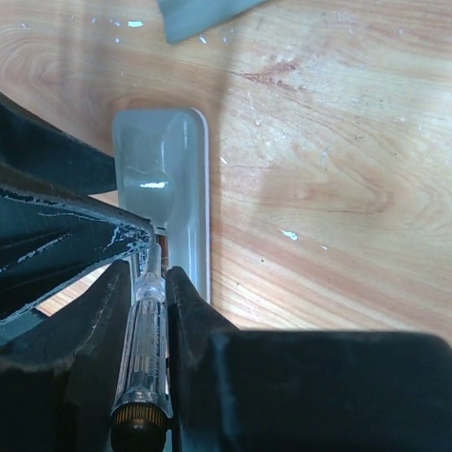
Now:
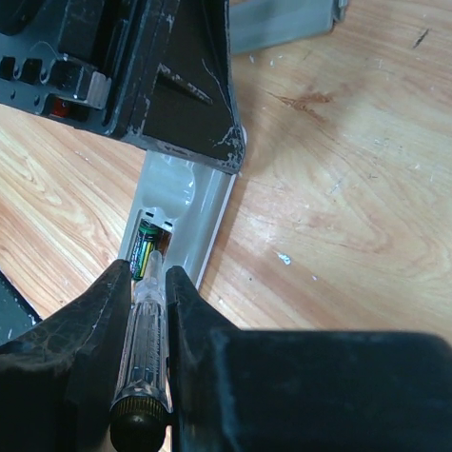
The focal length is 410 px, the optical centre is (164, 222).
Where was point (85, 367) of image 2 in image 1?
on the gripper
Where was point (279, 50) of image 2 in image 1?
[229, 25]
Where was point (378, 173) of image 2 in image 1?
[363, 133]
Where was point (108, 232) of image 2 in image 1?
hidden
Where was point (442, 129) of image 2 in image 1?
[420, 74]
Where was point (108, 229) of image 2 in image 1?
hidden
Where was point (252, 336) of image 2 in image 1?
on the gripper
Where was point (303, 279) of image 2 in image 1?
[313, 251]
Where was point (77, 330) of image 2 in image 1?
on the gripper
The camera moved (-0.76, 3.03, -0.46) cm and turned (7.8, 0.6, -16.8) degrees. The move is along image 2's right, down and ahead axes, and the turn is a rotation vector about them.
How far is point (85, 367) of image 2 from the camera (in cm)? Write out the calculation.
Match in image 1: it moves with the camera, so can't triangulate
Estimated depth ≈ 6.2 cm
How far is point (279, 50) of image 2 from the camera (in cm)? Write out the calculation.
Match in image 1: (229, 25)
Lens distortion: small
With the camera's turn undone = (229, 25) rotated by (-7.8, -0.6, 16.8) degrees = (265, 114)
Shift in y = 114 - 50 = 64 px
Pixels from centre = 114 - 222 = -108 px
Depth = (focal length * move down - pixels from centre * move ahead) / shift = (410 * 3.03 - (-108) * (-0.46)) / 64 = (1242.3 - 49.68) / 64 = 1192.62 / 64 = 18.6 cm
